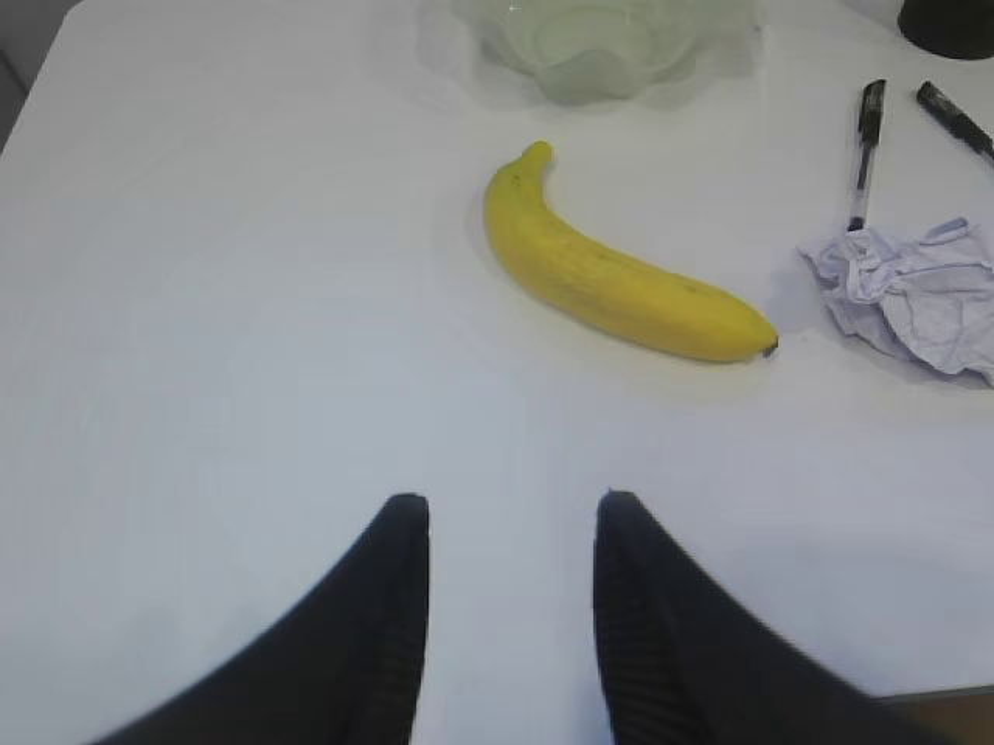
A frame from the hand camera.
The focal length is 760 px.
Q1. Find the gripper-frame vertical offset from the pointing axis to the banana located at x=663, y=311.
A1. down by 4.8 centimeters

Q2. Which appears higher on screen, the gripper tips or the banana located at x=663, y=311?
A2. the banana located at x=663, y=311

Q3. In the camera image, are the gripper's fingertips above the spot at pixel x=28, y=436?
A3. no

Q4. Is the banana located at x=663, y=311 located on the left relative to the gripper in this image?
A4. no

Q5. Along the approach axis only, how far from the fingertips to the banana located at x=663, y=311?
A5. 26.5 centimeters

